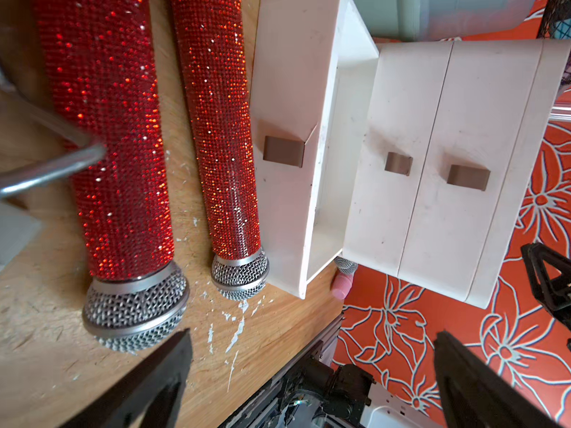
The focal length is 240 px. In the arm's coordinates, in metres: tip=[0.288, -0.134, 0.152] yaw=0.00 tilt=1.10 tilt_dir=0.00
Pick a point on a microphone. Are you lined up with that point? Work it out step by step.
Microphone: at (96, 42)
Where the gripper would land if lowered vertically: (156, 267)
Error right in the picture: about 0.011 m, after correcting for the viewing angle (in raw pixels, the point is left of the landing spot)
Error up in the picture: about 0.101 m
Picture right, in the arm's axes = (cos(yaw), sin(yaw)) = (cos(0.00), sin(0.00)) = (1.000, 0.000)
Picture up, in the arm's axes = (-sin(yaw), cos(yaw)) = (0.000, 1.000)
Move = error right * picture right + error up * picture up = 0.011 * (1.000, 0.000) + 0.101 * (0.000, 1.000) = (0.011, 0.101) m
Target = tip + move = (0.288, -0.134) + (0.011, 0.101) = (0.299, -0.033) m
Length of the move = sqrt(0.011^2 + 0.101^2) = 0.102 m
Lined up (within 0.02 m)? 0.102 >= 0.02, so no
